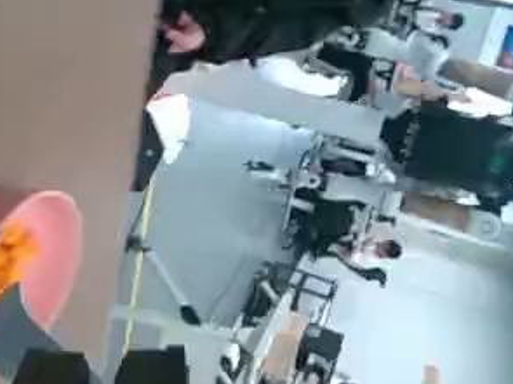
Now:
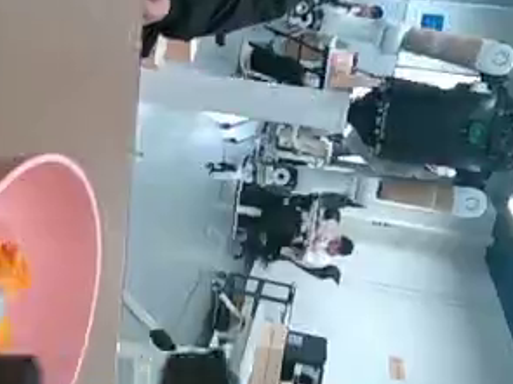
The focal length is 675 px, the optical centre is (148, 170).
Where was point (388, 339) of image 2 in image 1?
[428, 347]
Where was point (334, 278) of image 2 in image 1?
[380, 281]
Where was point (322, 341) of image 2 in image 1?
[338, 337]
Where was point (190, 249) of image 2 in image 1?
[237, 237]
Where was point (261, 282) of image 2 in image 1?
[305, 275]
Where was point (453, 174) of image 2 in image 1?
[473, 198]
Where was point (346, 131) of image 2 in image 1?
[378, 146]
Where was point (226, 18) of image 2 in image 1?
[258, 47]
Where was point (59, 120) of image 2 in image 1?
[73, 155]
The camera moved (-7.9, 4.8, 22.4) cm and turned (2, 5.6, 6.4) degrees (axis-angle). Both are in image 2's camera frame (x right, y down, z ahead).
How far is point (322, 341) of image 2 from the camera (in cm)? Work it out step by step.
In image 1: (338, 337)
Lens distortion: small
Without the rotation = (338, 337) rotated by (-2, -5.6, -6.4) degrees = (288, 340)
Disparity in x = 288 - 322 = -34 px
Pixels from centre = 288 - 148 = 140 px
Depth = (focal length * move right - pixels from centre * move ahead) / disparity = (675 * (-7.9) - 140 * 22.4) / (-34) = (-5332.5 - 3136) / (-34) = -8468.5 / (-34) = 249.1 cm
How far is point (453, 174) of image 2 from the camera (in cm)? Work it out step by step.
In image 1: (473, 198)
Lens distortion: small
Without the rotation = (473, 198) rotated by (-2, -5.6, -6.4) degrees = (398, 189)
Disparity in x = 398 - 453 = -55 px
Pixels from centre = 398 - 148 = 250 px
Depth = (focal length * move right - pixels from centre * move ahead) / disparity = (675 * (-7.9) - 250 * 22.4) / (-55) = (-5332.5 - 5600) / (-55) = -10932.5 / (-55) = 198.8 cm
